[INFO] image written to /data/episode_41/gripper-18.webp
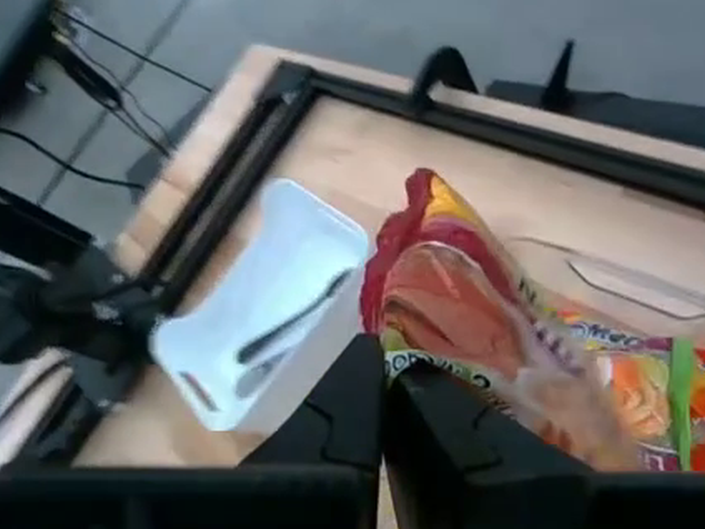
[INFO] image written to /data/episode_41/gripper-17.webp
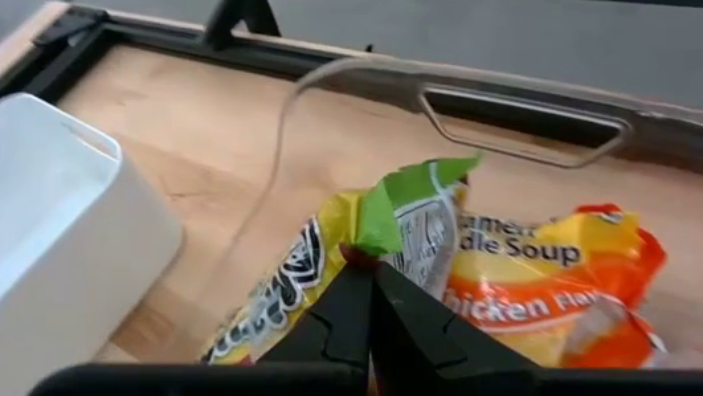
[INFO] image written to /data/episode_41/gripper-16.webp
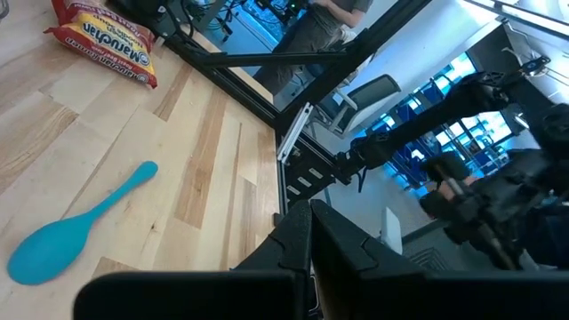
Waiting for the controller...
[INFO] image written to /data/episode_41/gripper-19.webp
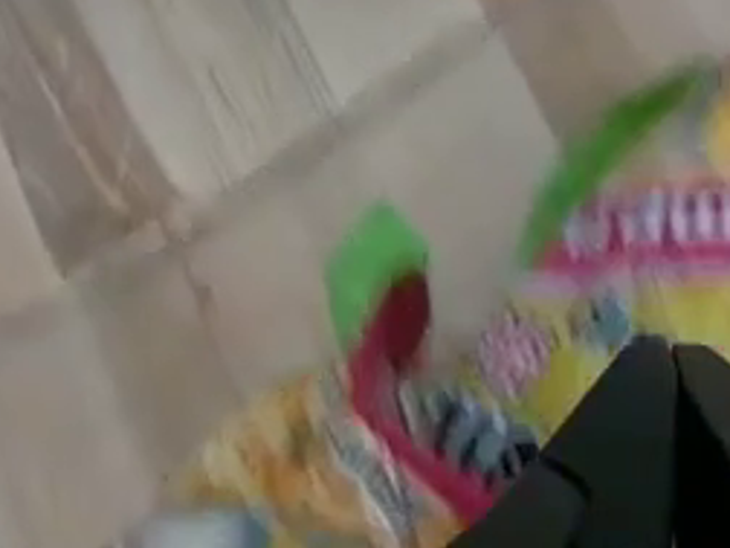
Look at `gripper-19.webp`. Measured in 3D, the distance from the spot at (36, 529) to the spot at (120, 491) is 25 millimetres.
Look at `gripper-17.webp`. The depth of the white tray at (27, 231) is 303 millimetres.
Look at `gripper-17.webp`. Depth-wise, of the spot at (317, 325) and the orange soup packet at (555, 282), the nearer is the spot at (317, 325).
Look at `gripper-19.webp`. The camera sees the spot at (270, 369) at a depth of 243 millimetres.
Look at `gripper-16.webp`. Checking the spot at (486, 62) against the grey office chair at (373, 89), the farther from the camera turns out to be the spot at (486, 62).
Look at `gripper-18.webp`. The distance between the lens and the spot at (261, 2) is 2347 millimetres.
